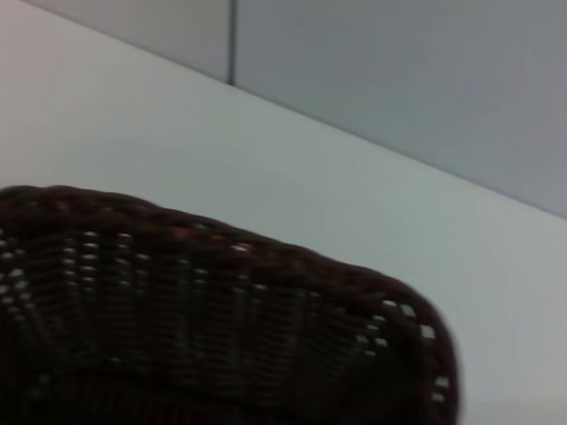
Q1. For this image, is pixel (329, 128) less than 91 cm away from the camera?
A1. yes

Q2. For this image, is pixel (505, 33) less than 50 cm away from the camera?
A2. yes

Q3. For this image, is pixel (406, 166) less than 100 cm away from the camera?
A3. yes

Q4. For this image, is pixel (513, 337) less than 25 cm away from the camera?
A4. no

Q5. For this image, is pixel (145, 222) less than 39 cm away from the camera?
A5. yes

